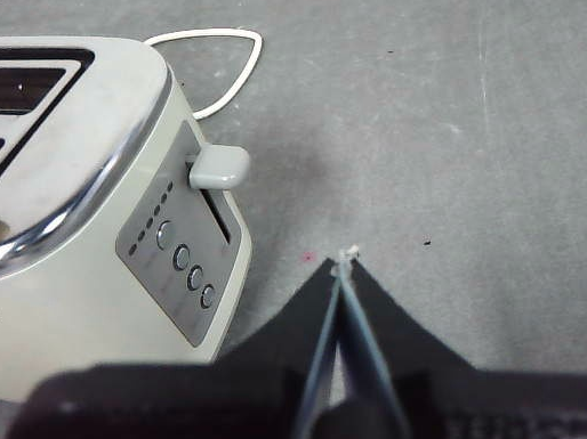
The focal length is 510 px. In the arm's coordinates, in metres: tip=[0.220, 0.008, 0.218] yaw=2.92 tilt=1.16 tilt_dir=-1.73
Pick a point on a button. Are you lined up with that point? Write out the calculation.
Button: pixel (165, 235)
Where the gripper would land, going straight down: below the picture
Error right in the picture ≈ -0.102 m
Error up in the picture ≈ 0.081 m
Picture right, in the arm's axes = (cos(yaw), sin(yaw)) = (cos(2.92), sin(2.92)) = (-0.976, 0.220)
Picture up, in the arm's axes = (-sin(yaw), cos(yaw)) = (-0.220, -0.976)
Move = error right × picture right + error up × picture up = -0.102 × (-0.976, 0.220) + 0.081 × (-0.220, -0.976) = (0.082, -0.101) m
New position = tip + move = (0.220, 0.008) + (0.082, -0.101) = (0.302, -0.093) m
Length of the move = √(0.082² + (-0.101)²) = 0.130 m
Lined up (within 0.02 m)? 0.130 ≥ 0.02, so no
